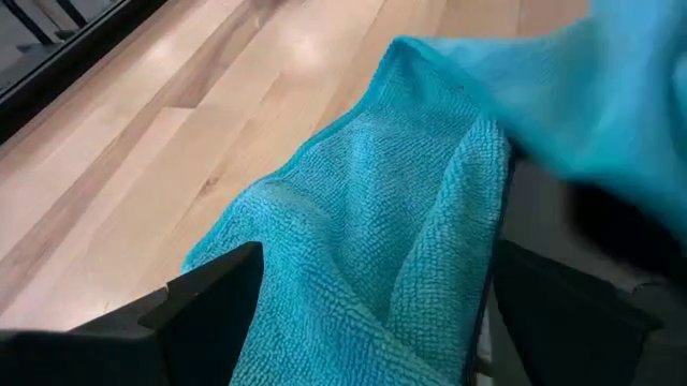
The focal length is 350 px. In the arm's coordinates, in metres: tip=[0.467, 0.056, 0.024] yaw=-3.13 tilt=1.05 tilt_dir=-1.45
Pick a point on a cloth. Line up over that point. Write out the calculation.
Cloth: at (370, 218)
Going straight down, the gripper lands at: (383, 275)
Offset right in the image: about -0.004 m
Offset up in the image: about 0.024 m
Image right, in the arm's axes = (cos(yaw), sin(yaw)) = (cos(-3.13), sin(-3.13)) = (-1.000, -0.012)
Image up, in the arm's axes = (-sin(yaw), cos(yaw)) = (0.012, -1.000)
Move = offset right * image right + offset up * image up = -0.004 * (-1.000, -0.012) + 0.024 * (0.012, -1.000) = (0.004, -0.024) m
Target = tip + move = (0.467, 0.056) + (0.004, -0.024) = (0.471, 0.032) m
Length of the move = sqrt(0.004^2 + (-0.024)^2) = 0.024 m
Lined up before moving (within 0.02 m)? 0.024 >= 0.02, so no
